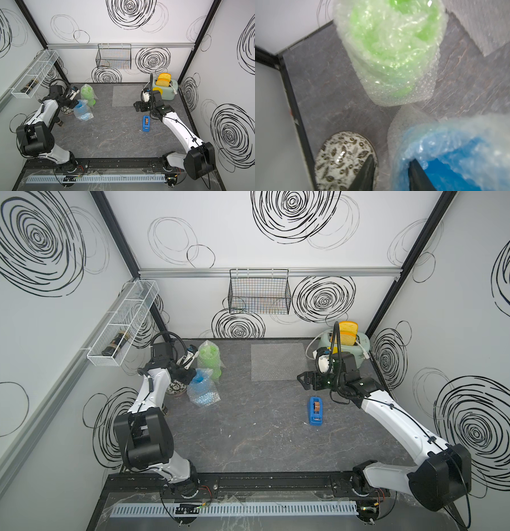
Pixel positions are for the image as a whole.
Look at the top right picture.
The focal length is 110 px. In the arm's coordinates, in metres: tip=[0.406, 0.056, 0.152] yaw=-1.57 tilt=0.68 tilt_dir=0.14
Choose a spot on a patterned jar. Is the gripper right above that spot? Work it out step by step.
Patterned jar: pixel (345, 157)
Spot straight below the gripper: (398, 134)
Gap right in the image ≈ -0.100 m
Gap up in the image ≈ -0.034 m
Image right, in the arm's axes = (cos(yaw), sin(yaw)) = (cos(-1.57), sin(-1.57)) = (0.001, -1.000)
Image up, in the arm's axes = (-sin(yaw), cos(yaw)) = (1.000, 0.001)
Move = gap right × image right + gap up × image up = -0.100 × (0.001, -1.000) + (-0.034) × (1.000, 0.001) = (-0.034, 0.100) m
Goal = tip + move = (0.406, 0.056) + (-0.034, 0.100) = (0.372, 0.156) m
Distance to move = √((-0.034)² + 0.100²) = 0.106 m
Lined up (within 0.02 m)? 0.106 ≥ 0.02, so no
